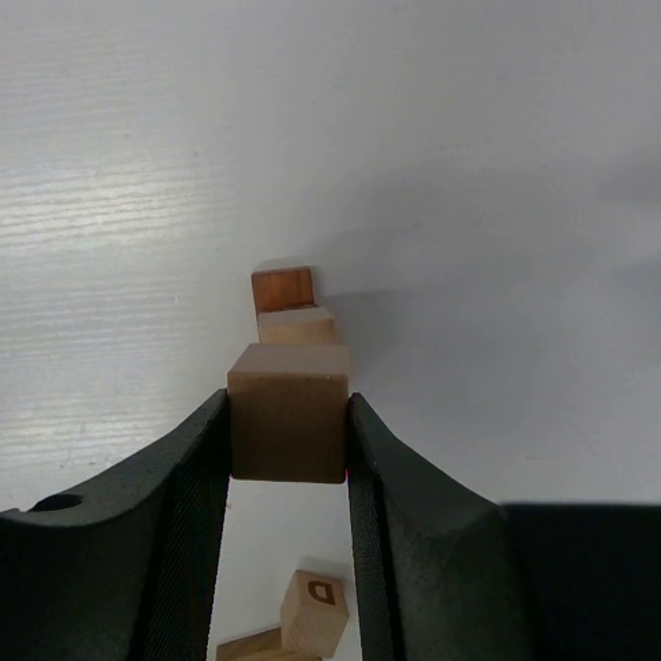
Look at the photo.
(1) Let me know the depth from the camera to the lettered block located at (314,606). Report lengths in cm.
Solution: 29.5 centimetres
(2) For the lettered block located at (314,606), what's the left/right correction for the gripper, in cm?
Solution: 0.8 centimetres to the right
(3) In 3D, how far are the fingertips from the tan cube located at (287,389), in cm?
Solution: 1.3 centimetres
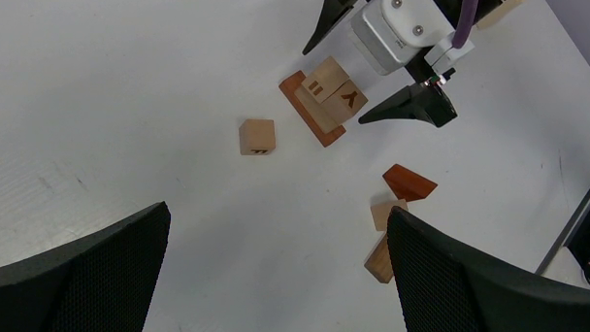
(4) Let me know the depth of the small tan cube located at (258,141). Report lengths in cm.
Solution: 38.3 centimetres
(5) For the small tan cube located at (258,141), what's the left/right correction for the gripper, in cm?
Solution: 2.9 centimetres to the left
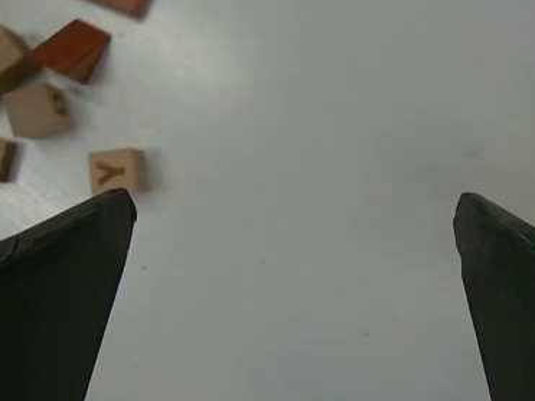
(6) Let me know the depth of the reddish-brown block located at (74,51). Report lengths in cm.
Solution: 39.2 centimetres
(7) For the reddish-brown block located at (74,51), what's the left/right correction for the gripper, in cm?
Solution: 16.1 centimetres to the left
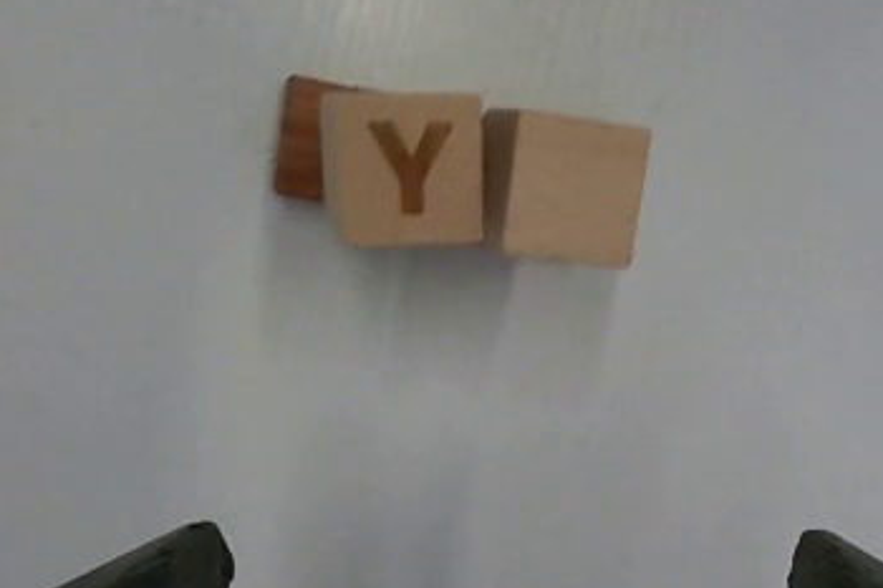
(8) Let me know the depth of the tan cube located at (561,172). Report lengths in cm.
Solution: 20.7 centimetres
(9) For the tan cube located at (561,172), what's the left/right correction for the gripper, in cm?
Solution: 0.9 centimetres to the right
